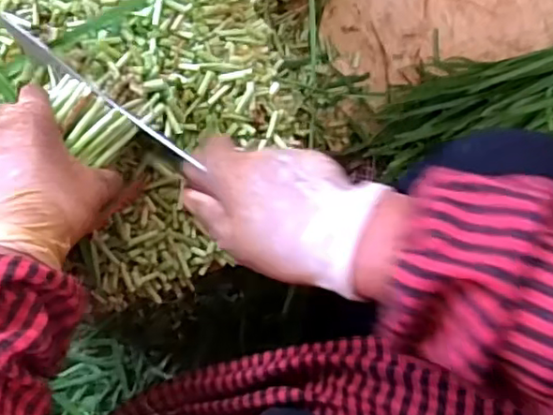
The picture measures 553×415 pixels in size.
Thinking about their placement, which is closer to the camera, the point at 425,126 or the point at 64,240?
the point at 64,240

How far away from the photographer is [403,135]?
765 mm

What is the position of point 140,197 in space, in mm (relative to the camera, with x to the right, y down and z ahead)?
(-105, -8, 461)

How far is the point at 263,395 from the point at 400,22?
1.715 feet

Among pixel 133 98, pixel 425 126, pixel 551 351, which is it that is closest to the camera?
pixel 551 351

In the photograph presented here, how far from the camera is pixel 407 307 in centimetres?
31.3

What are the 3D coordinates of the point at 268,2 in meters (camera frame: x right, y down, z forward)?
(-0.012, -0.270, 0.792)

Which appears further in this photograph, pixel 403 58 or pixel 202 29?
pixel 403 58

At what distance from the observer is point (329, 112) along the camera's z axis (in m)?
0.794

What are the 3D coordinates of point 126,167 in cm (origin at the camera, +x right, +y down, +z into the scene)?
(-11.7, -3.1, 46.3)

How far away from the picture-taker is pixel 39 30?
441 millimetres

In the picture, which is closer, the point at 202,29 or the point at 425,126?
the point at 202,29

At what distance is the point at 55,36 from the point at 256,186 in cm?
20.5

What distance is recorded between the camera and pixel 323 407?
449 millimetres

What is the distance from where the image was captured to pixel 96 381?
2.374 feet

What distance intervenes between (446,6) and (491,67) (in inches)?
3.90

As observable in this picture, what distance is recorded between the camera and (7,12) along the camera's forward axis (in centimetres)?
44.2

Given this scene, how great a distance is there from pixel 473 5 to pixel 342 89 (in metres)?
0.195

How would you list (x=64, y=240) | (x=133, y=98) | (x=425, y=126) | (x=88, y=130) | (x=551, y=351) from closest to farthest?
1. (x=551, y=351)
2. (x=64, y=240)
3. (x=88, y=130)
4. (x=133, y=98)
5. (x=425, y=126)

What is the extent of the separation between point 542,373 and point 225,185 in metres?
0.187

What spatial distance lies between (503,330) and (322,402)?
18.5cm

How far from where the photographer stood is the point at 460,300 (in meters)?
0.302

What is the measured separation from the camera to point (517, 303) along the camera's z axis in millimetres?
294
